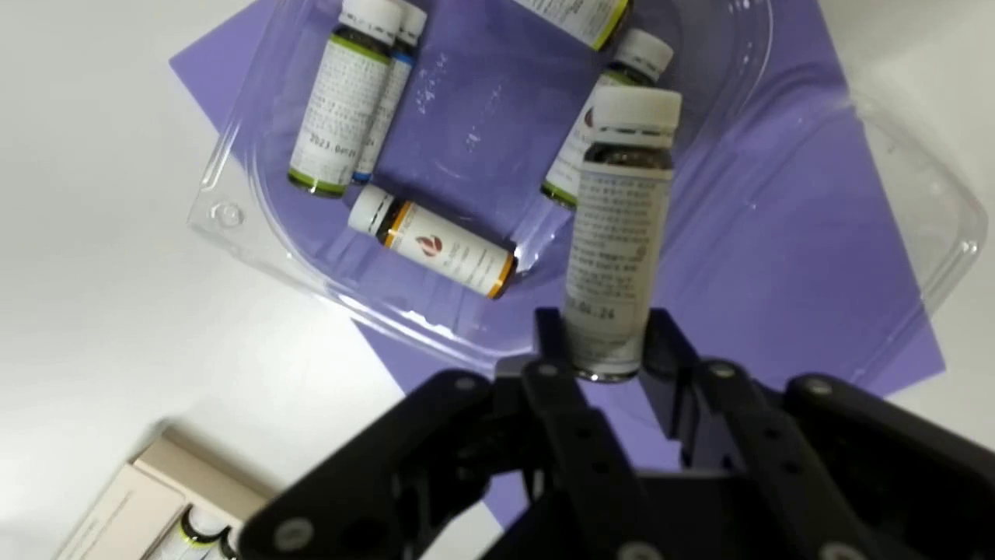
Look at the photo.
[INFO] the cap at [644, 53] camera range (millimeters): 233
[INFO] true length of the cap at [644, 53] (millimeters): 22
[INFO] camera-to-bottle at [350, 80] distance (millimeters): 219
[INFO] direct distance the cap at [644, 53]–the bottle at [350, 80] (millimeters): 118
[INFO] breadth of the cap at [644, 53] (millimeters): 15
